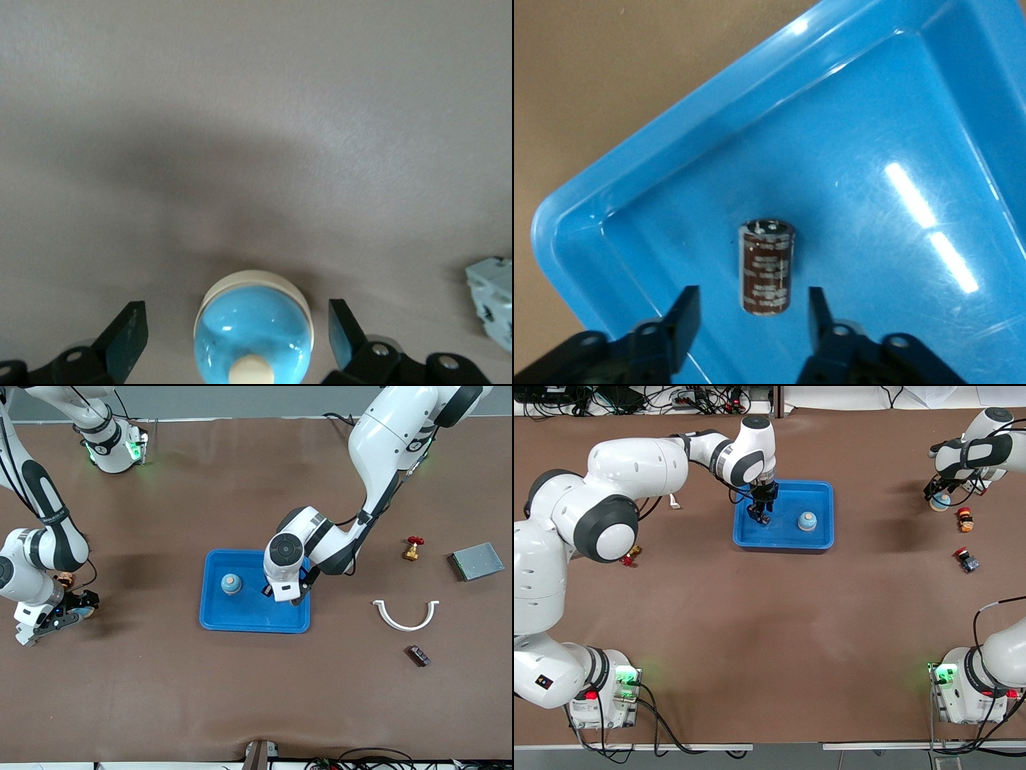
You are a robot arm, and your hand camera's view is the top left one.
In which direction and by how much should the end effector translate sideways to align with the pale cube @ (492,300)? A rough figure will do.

0.12 meters right

